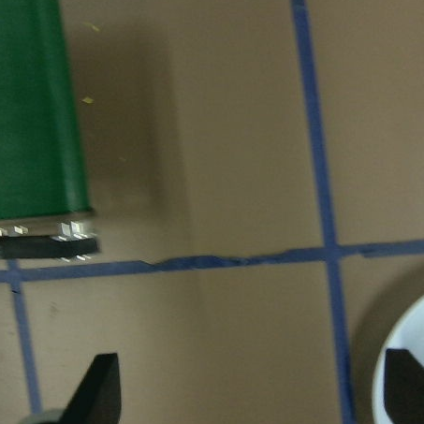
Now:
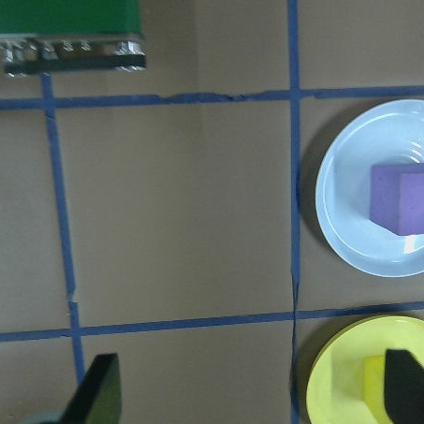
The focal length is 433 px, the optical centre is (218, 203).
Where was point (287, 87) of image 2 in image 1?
[320, 244]
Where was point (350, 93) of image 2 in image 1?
[419, 247]
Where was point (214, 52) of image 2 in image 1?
[213, 203]
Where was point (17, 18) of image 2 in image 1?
out of view
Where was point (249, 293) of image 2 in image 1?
out of view
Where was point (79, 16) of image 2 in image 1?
[2, 197]
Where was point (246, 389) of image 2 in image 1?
out of view
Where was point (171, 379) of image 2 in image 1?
out of view
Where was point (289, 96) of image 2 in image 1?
[323, 256]
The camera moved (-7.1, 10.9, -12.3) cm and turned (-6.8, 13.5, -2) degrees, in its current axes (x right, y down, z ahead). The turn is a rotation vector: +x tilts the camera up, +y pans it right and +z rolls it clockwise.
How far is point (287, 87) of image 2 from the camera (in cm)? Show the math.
Match in image 1: (320, 244)
Lens distortion: small
Corrected for the turn = (320, 244) rotated by (6.8, -13.5, 2) degrees = (215, 194)
Parallax in y = 194 - 87 = 107 px
Pixels from centre = 194 - 203 = -9 px
Depth = (focal length × move down - pixels from centre × move ahead) / parallax = (433 × 10.9 - (-9) × (-12.3)) / 107 = (4719.7 - 110.7) / 107 = 4609 / 107 = 43.1 cm
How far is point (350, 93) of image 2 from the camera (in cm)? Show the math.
Match in image 1: (419, 247)
Lens distortion: small
Corrected for the turn = (419, 247) rotated by (6.8, -13.5, 2) degrees = (304, 199)
Parallax in y = 199 - 93 = 106 px
Pixels from centre = 199 - 203 = -4 px
Depth = (focal length × move down - pixels from centre × move ahead) / parallax = (433 × 10.9 - (-4) × (-12.3)) / 106 = (4719.7 - 49.2) / 106 = 4670.5 / 106 = 44.1 cm
